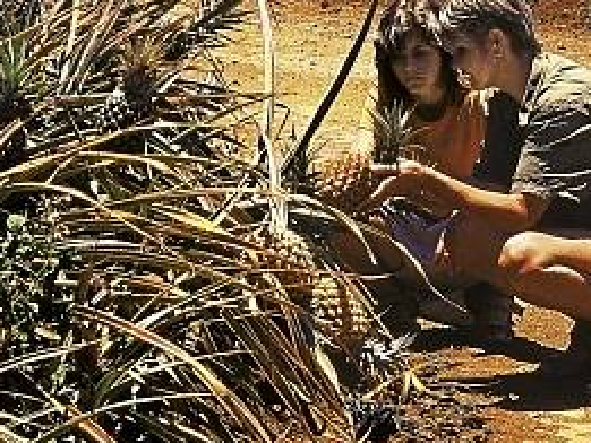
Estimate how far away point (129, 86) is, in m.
6.53
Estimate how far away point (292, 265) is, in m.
6.48
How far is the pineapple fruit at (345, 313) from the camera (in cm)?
690.2
